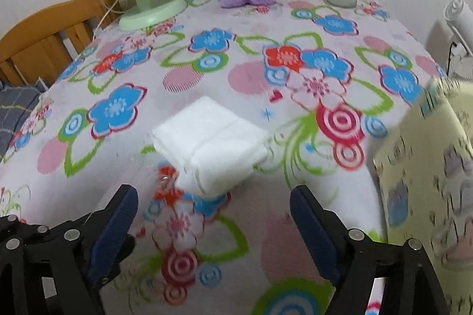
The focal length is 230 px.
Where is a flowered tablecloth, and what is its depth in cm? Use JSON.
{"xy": [289, 243], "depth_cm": 13.5}
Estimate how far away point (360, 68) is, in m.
0.238
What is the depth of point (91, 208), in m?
0.179
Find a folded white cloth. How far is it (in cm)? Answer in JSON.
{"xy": [211, 142], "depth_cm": 17.1}
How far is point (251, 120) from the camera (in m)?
0.214
